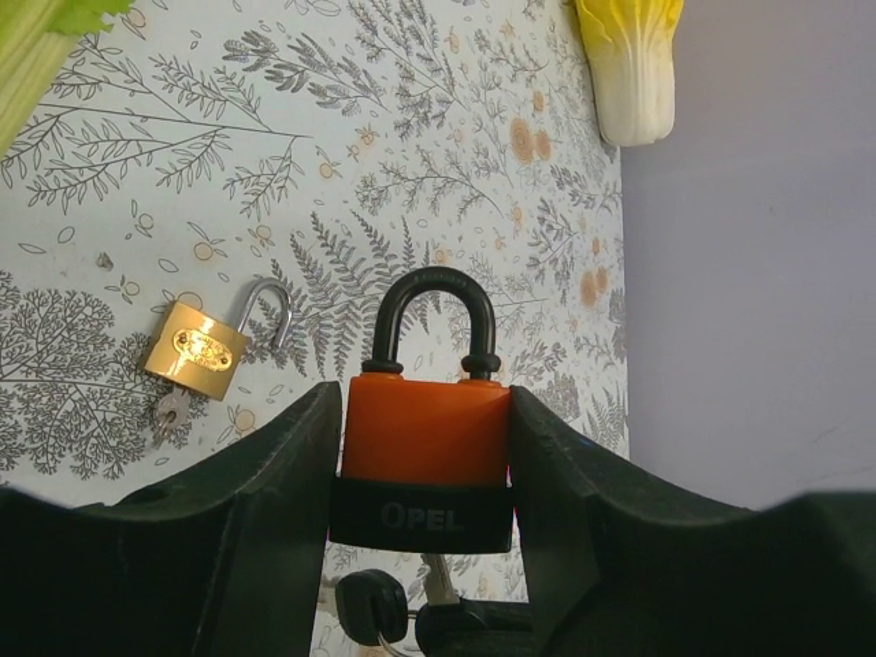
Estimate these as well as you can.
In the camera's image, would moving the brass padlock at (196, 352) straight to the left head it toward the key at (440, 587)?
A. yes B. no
B.

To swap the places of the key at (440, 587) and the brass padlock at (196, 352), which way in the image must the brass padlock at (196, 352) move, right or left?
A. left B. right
B.

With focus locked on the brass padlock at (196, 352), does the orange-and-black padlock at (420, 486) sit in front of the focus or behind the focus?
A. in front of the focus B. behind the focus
A.

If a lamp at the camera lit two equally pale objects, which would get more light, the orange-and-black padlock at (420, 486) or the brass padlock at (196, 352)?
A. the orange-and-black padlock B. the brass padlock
A.

